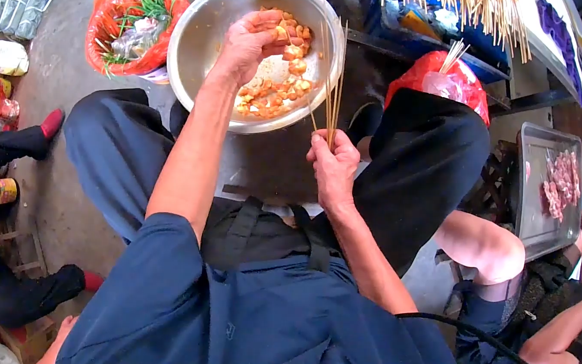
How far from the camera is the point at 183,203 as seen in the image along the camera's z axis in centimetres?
30.7

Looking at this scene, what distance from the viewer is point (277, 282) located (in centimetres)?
29.3

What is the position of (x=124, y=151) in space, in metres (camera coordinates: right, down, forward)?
(-0.214, -0.042, 0.292)

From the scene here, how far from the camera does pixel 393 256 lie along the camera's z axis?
427 millimetres

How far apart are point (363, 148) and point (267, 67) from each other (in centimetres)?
27.5

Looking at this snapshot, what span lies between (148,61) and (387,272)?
0.603 m

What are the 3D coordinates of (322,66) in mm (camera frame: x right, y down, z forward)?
(66, -218, 471)

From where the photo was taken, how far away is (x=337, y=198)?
372mm

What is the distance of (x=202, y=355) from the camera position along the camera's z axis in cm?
14.6

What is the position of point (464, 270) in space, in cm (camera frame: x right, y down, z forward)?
(34.8, 16.6, 41.4)

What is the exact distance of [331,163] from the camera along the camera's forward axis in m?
0.371

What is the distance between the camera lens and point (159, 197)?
11.81 inches

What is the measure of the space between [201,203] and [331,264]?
0.195 meters

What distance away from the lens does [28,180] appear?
2.196ft

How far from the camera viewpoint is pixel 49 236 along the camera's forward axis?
70.3 centimetres

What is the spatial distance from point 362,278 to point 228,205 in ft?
0.791
